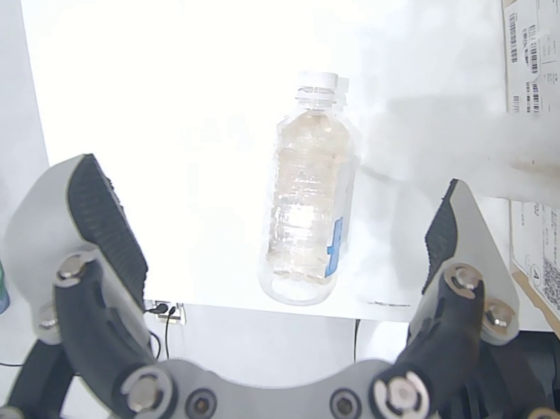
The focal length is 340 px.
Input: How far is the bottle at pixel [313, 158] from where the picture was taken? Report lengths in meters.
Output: about 0.265 m
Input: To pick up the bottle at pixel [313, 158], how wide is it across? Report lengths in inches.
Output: about 2.5 in
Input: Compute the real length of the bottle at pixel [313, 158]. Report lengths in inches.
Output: about 7.1 in
